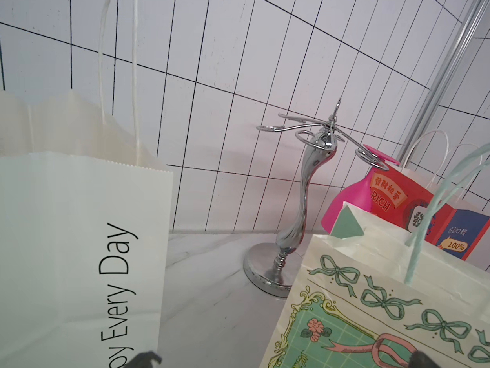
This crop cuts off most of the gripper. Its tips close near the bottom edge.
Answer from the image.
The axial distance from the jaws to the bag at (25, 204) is 60 millimetres.
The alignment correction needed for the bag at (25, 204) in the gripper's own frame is 126 millimetres left and 31 millimetres up.
